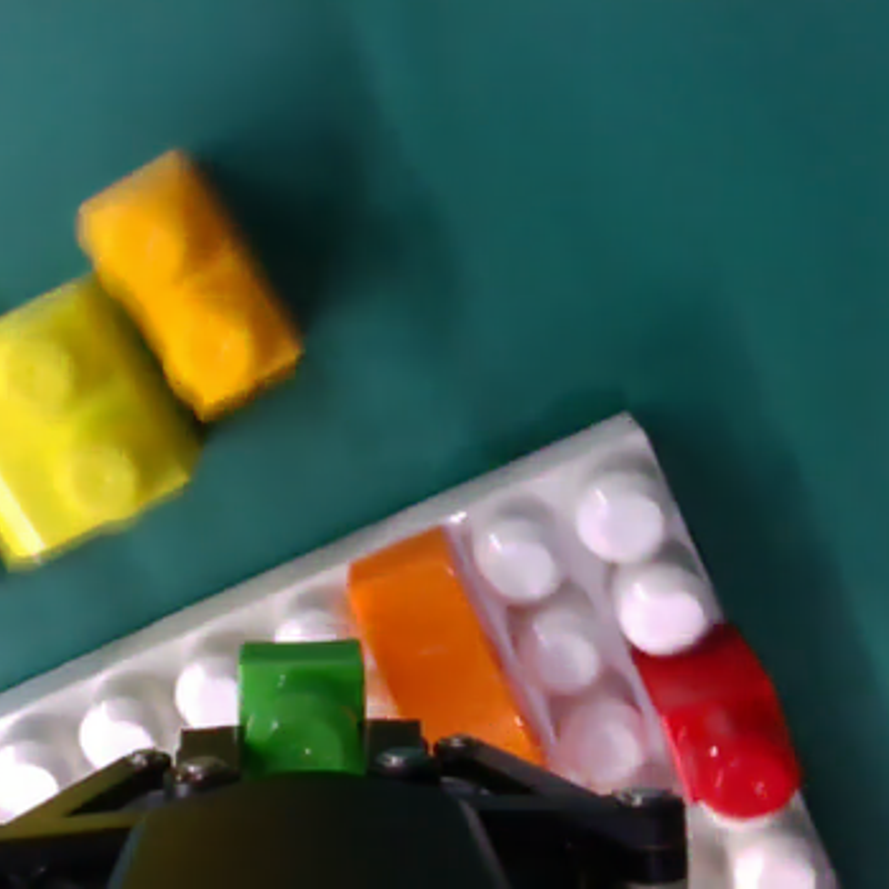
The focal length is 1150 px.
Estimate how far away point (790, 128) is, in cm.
33.2
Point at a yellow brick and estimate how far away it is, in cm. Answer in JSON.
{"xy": [54, 429], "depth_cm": 31.4}
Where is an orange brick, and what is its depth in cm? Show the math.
Pixel: (426, 643)
Edge pixels: (390, 687), (490, 643)
Apparent span = sqrt((490 - 390)^2 + (687 - 643)^2) = 109 px
Physical span ≈ 3.1 cm
Distance from the camera = focal length * physical span / apparent span = 1150 * 3.1 / 109 = 32.7 cm
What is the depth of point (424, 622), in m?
0.324
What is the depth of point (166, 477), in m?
0.317
